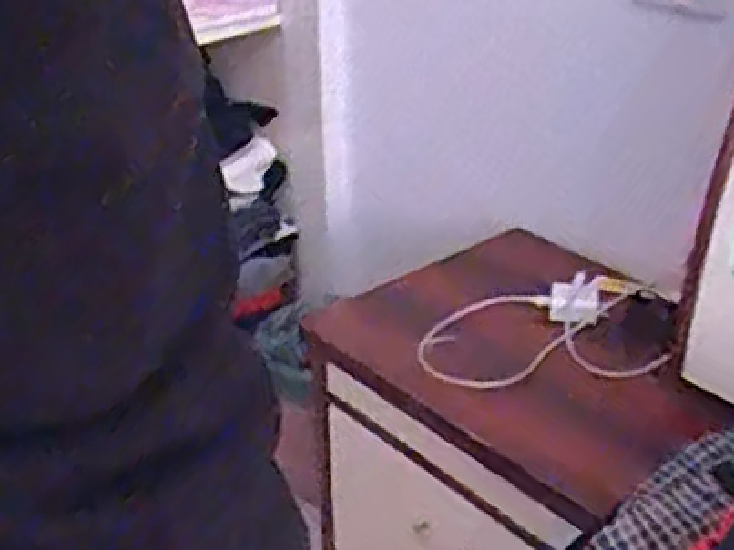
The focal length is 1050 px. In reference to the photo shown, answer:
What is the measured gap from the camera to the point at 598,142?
135.7 cm

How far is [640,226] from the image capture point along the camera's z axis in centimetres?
131.8

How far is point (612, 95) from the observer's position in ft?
4.306

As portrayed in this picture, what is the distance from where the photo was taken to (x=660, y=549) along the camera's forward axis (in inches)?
29.97

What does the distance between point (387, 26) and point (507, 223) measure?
0.388 metres

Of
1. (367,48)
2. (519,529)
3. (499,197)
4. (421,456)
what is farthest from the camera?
(367,48)

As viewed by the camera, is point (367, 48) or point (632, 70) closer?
point (632, 70)

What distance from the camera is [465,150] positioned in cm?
155.9

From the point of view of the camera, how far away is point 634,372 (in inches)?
42.76

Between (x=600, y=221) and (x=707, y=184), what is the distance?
0.178 m

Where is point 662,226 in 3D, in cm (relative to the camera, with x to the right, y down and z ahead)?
(35.9, -5.9, 129.2)

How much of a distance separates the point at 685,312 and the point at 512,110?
44.1 cm

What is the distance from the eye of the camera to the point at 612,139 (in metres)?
1.328

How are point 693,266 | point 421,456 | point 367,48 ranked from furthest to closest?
1. point 367,48
2. point 693,266
3. point 421,456

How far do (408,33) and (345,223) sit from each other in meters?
0.344

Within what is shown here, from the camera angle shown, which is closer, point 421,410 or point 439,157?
point 421,410

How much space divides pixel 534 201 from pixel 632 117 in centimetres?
20.2

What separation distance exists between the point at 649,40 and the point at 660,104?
87 mm

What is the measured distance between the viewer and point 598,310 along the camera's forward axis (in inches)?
46.46

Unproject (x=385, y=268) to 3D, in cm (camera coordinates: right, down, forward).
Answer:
(3.0, -1.0, 171.3)

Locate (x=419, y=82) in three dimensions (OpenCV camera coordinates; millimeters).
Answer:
(82, -297, 1621)

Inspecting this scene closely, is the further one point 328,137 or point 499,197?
point 328,137

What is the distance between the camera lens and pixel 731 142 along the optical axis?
122.2cm
